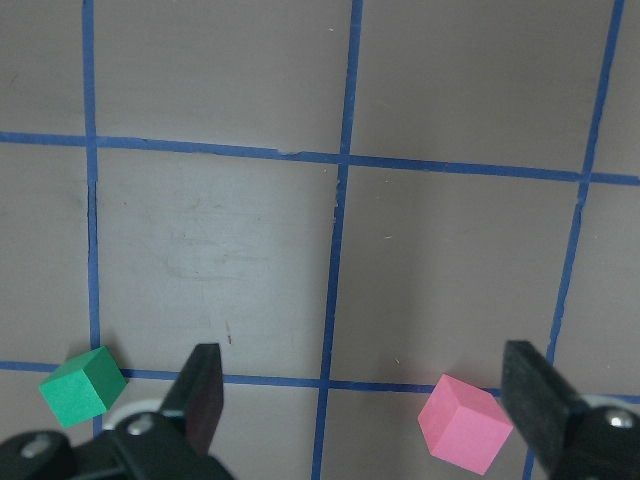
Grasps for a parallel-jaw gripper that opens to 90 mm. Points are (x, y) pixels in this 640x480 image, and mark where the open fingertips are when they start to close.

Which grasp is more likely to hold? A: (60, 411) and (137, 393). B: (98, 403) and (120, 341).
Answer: A

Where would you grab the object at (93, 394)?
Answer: [[55, 360], [120, 403]]

